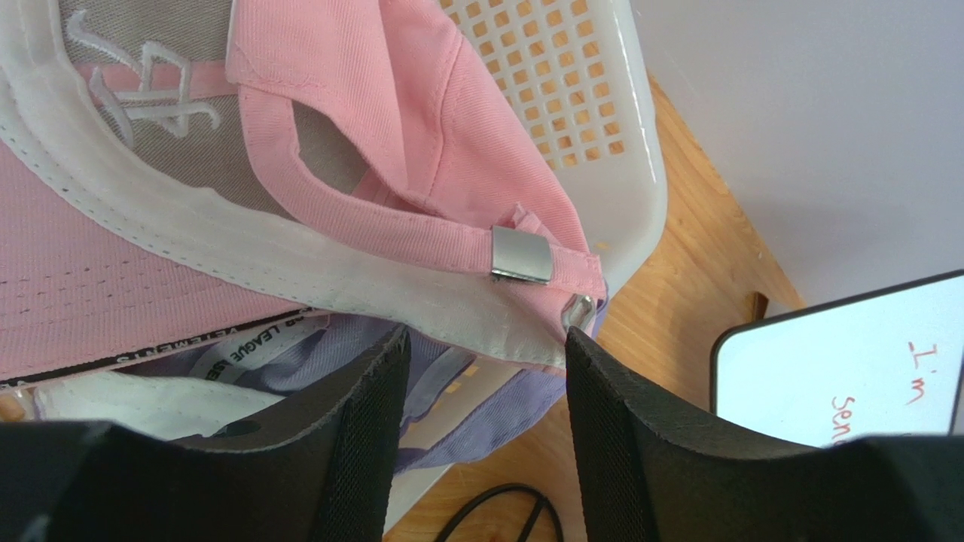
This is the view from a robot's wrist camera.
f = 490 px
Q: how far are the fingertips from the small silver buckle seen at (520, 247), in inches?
~1.2 in
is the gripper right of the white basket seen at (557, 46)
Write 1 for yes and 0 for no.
0
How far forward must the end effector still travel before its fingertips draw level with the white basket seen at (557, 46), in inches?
~7.0 in
